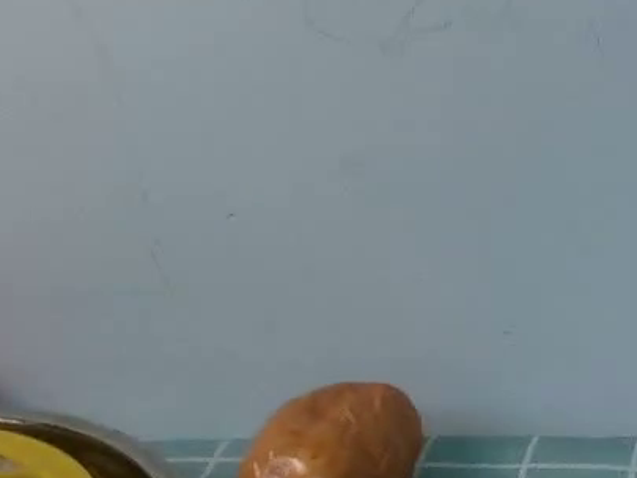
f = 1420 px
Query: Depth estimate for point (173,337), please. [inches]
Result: 28.1in, roughly.
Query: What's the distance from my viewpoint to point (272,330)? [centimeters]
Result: I'd estimate 69.6cm.
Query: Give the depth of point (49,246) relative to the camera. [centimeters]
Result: It's about 70.8cm away.
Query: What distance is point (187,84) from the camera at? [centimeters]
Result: That's 64.4cm.
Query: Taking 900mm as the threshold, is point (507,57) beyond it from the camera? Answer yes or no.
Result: No.
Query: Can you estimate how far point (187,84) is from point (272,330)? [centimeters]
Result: The distance is about 12.7cm.
